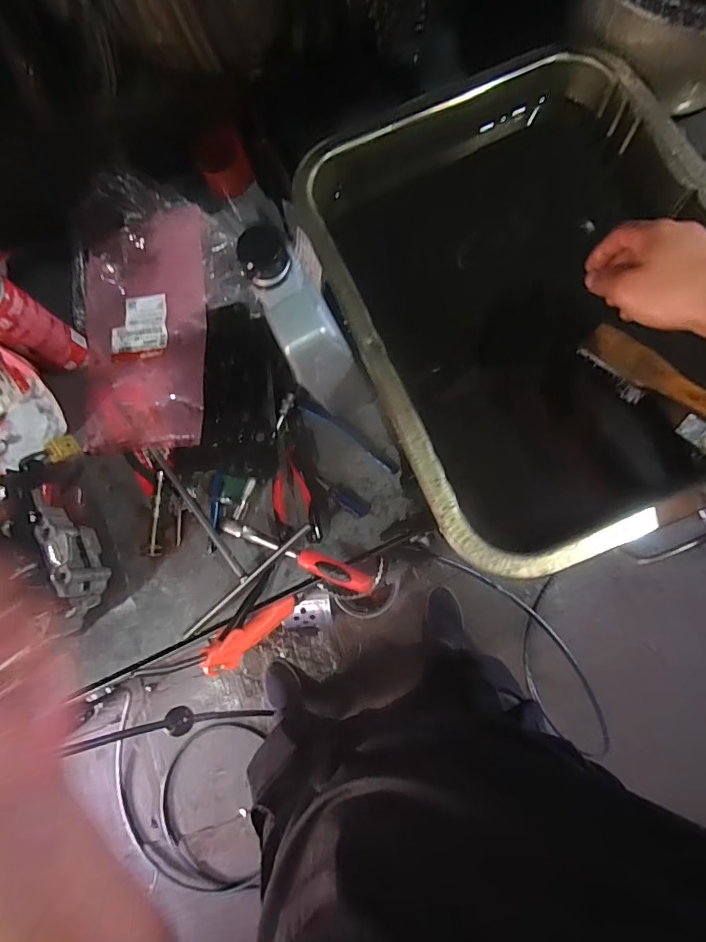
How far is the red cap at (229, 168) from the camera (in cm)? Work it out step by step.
Opposite edges: (211, 132), (239, 196)
Physical size across the line of sight ≈ 9.7 cm
Apparent size = sqrt((239 - 211)^2 + (196 - 132)^2) = 70 px
Focal length ≈ 480 px
Distance from the camera = focal length * physical size / apparent size = 480 * 9.7 / 70 = 66.5 cm
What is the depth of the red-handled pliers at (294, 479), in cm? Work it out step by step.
Opposite edges: (285, 416), (298, 528)
Physical size across the line of sight ≈ 13.5 cm
Apparent size = sqrt((298 - 285)^2 + (528 - 416)^2) = 113 px
Distance from the camera = focal length * physical size / apparent size = 480 * 13.5 / 113 = 57.3 cm
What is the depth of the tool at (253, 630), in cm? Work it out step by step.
Opposite edges: (202, 669), (296, 604)
Physical size across the line of sight ≈ 13.0 cm
Apparent size = sqrt((296 - 202)^2 + (669 - 604)^2) = 114 px
Distance from the camera = focal length * physical size / apparent size = 480 * 13.0 / 114 = 54.7 cm
